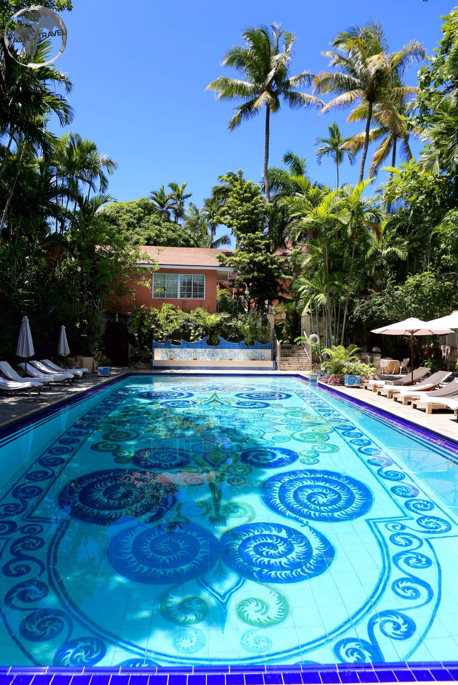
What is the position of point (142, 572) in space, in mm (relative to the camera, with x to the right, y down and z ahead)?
(-701, 1867, 3504)

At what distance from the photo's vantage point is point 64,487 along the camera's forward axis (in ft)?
17.4

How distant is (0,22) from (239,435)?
1118 centimetres

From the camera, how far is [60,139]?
18.9 m

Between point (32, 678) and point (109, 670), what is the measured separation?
1.34 ft

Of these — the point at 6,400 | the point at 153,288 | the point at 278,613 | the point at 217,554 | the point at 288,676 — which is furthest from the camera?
the point at 153,288

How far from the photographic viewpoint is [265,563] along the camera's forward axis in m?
3.69

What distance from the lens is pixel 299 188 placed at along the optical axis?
84.6 feet

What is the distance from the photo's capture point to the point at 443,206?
39.8 feet

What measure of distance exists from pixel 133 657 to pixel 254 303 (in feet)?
71.8

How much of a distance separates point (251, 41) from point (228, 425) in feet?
84.5

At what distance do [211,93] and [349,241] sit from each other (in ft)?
51.9

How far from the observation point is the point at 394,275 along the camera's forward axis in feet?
66.0

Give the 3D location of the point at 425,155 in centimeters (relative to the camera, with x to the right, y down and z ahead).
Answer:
(531, -505, 1166)

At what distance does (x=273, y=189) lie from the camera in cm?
2752

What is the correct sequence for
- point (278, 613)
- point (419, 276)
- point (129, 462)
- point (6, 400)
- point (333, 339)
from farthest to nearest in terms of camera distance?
point (333, 339), point (419, 276), point (6, 400), point (129, 462), point (278, 613)

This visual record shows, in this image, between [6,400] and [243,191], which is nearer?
[6,400]

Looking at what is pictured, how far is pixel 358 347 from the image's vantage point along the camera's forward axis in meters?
20.2

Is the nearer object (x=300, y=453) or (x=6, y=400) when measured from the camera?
(x=300, y=453)

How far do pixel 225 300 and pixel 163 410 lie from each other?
47.6 feet

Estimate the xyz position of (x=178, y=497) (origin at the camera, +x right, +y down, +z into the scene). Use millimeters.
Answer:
(-593, 1821, 5081)

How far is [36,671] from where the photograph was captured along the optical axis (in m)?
2.41

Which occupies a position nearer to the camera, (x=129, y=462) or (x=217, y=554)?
(x=217, y=554)
